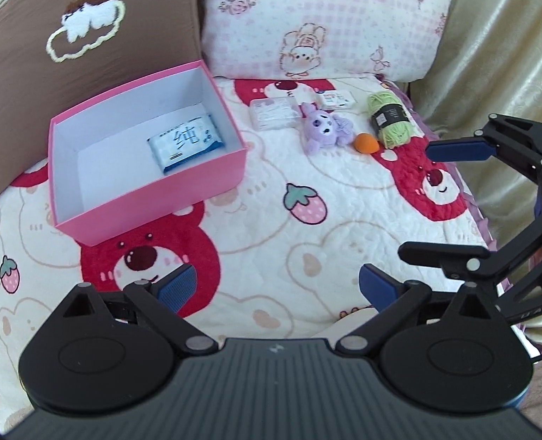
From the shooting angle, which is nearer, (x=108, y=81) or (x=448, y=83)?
(x=108, y=81)

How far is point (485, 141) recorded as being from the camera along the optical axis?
135mm

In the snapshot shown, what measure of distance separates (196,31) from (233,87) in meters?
0.153

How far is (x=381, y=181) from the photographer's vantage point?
46.6cm

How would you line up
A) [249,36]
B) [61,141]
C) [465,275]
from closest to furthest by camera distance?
[465,275] → [61,141] → [249,36]

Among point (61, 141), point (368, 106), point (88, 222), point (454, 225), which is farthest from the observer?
point (368, 106)

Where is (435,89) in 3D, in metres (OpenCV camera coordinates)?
(0.579, -0.451, 0.707)

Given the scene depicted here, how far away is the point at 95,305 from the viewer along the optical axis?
7.2 cm

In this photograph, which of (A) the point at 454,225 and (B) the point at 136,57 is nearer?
(B) the point at 136,57

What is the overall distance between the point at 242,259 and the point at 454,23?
0.918 metres

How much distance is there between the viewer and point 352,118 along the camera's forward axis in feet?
1.687

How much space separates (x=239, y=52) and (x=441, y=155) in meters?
0.432

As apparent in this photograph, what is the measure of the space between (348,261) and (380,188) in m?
0.160

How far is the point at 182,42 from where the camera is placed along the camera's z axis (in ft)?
1.196

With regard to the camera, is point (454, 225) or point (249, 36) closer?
point (249, 36)

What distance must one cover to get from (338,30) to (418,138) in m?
0.302

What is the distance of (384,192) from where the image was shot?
0.457 metres

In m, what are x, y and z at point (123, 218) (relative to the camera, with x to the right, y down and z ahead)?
(-0.211, 0.001, 0.336)

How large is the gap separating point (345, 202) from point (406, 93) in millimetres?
723

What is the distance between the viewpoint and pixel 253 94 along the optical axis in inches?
19.67

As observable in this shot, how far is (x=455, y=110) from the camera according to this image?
0.702 metres

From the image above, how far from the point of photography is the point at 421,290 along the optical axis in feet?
0.290

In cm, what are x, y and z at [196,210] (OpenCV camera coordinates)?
(-11.8, -1.4, 40.9)
